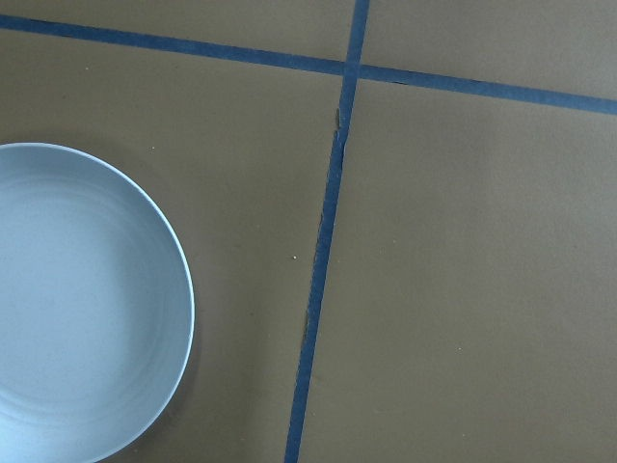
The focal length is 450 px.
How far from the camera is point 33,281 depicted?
324mm

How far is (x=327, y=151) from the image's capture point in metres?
0.325

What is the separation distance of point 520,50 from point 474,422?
27.2 centimetres

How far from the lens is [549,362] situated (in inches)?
12.83

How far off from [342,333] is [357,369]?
0.029m

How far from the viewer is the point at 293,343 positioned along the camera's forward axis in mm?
330

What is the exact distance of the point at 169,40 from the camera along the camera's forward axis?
0.325m

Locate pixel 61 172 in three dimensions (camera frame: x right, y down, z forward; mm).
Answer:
(-174, -40, 312)

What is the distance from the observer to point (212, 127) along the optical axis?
1.070 ft

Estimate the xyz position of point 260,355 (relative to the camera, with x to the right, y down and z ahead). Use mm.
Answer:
(-36, 93, 331)

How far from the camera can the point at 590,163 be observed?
320 millimetres

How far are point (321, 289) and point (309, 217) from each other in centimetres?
5.4

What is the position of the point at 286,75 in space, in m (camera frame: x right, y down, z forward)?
(-0.017, -0.112, 0.324)

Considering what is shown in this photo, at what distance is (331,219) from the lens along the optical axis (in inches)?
12.85

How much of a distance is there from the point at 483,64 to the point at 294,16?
5.52 inches

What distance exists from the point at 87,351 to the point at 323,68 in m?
0.269

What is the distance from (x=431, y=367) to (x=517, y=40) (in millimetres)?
245

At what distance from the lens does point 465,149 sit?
322mm
